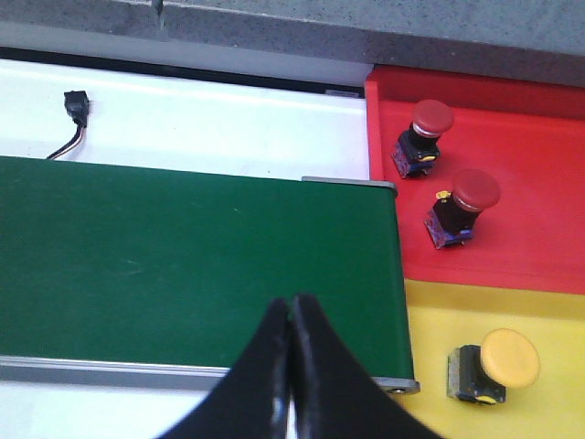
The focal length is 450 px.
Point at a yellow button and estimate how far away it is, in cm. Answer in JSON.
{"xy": [510, 361], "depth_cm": 28.8}
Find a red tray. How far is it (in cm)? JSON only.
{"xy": [518, 130], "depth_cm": 50.3}
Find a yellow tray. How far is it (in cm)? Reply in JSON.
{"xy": [452, 315], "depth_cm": 38.0}
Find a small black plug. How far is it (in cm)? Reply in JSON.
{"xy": [76, 100], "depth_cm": 45.5}
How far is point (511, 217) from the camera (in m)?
0.44
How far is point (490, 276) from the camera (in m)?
0.37
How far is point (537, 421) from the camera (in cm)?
34.1
